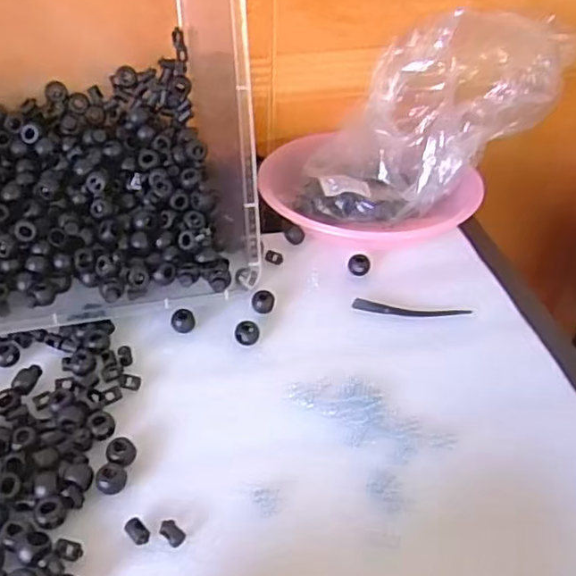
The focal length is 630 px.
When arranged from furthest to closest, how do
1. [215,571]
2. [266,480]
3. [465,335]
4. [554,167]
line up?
1. [554,167]
2. [465,335]
3. [266,480]
4. [215,571]

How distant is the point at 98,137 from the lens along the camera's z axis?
1.631 feet

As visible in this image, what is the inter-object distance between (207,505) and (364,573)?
0.095 m

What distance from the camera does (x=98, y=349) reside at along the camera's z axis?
43.0cm

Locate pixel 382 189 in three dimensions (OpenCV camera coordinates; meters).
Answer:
(0.085, -0.088, 0.569)

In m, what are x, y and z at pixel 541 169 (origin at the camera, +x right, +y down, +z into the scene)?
(0.305, -0.143, 0.771)

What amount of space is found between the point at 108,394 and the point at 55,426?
39 millimetres

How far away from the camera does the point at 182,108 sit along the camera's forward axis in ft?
1.741

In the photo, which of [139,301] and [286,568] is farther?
[139,301]

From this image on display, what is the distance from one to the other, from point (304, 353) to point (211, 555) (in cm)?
15.7

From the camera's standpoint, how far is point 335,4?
1.879 feet

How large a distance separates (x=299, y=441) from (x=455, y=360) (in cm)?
13.3

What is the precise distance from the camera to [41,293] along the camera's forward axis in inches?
17.11

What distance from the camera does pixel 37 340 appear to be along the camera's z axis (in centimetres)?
43.8

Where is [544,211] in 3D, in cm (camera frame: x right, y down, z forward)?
(32.9, -9.8, 82.0)

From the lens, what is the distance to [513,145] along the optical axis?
750 millimetres

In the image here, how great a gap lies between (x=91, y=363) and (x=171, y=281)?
0.082 m

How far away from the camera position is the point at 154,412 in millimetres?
403

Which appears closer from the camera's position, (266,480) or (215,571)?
(215,571)

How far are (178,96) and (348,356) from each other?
262 millimetres

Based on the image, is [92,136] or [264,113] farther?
[264,113]

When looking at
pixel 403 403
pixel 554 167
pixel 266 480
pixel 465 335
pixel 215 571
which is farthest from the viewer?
pixel 554 167

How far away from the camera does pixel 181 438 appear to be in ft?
1.278
